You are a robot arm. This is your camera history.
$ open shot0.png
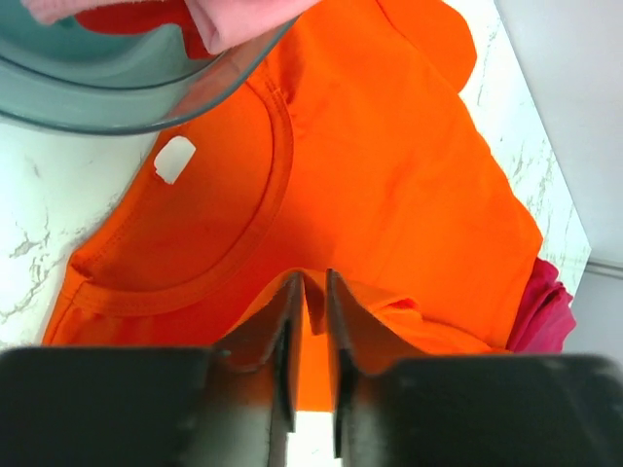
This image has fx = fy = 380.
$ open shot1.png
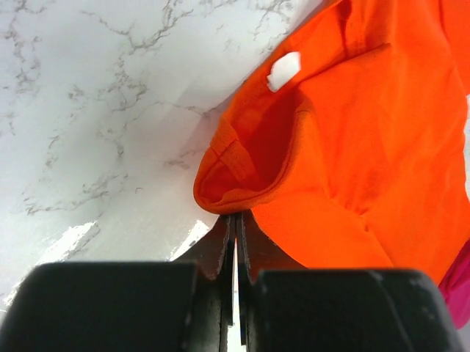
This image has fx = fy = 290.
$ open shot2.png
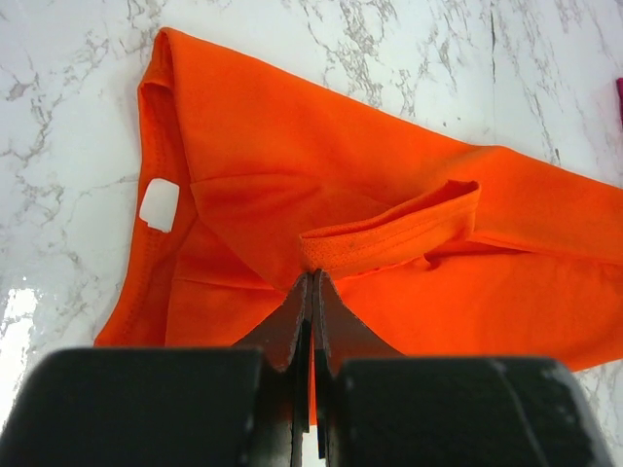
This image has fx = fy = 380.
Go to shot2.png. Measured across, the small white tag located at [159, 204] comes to 1.8 cm.
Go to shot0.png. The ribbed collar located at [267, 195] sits 26.8 cm from the camera.
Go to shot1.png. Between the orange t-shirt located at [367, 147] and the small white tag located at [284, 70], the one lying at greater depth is the orange t-shirt.
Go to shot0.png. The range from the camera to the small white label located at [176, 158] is 22.5 cm.
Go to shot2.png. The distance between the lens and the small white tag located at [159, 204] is 20.3 cm.
